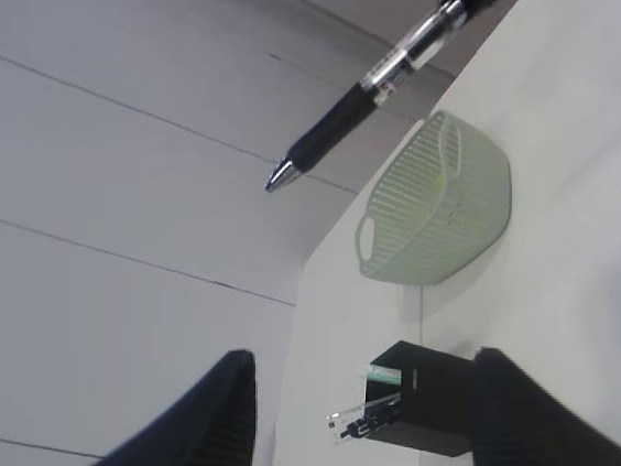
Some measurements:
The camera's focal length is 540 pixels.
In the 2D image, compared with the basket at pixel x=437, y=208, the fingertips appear lower.
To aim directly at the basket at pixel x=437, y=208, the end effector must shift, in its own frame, down.
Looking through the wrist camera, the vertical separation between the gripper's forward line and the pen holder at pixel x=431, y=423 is 9.6 inches down.
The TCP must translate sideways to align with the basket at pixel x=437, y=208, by 3.2 inches to the right.
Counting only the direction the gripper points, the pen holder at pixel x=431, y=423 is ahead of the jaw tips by 11.3 inches.
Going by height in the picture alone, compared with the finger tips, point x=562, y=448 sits lower.
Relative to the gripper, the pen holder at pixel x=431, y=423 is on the right.
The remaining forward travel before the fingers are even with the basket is 16.6 inches.
